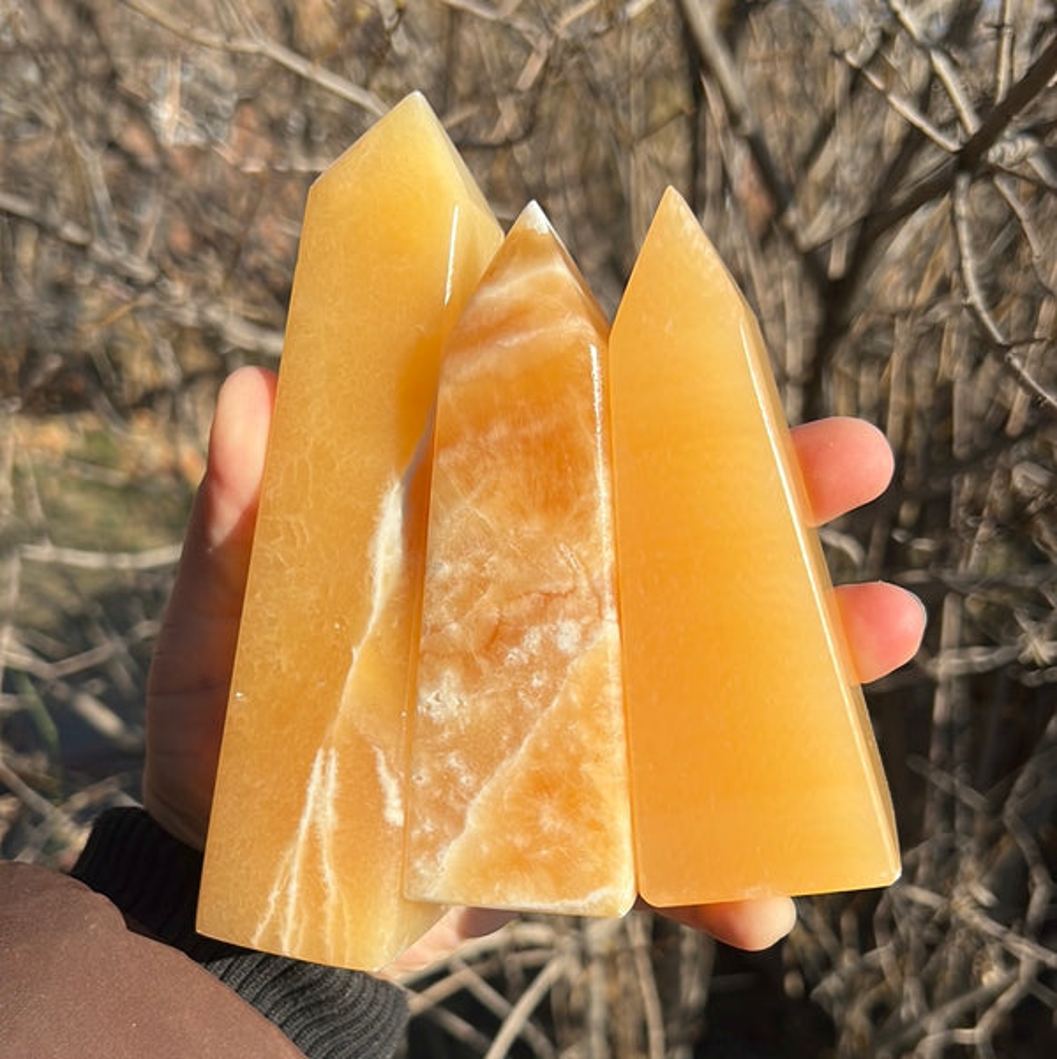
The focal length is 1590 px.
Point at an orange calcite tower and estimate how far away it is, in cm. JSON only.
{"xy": [341, 562], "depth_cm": 29.5}
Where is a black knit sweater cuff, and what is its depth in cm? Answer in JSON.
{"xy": [251, 975], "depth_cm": 31.3}
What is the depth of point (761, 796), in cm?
27.5
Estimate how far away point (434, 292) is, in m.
0.297
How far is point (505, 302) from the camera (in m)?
0.287
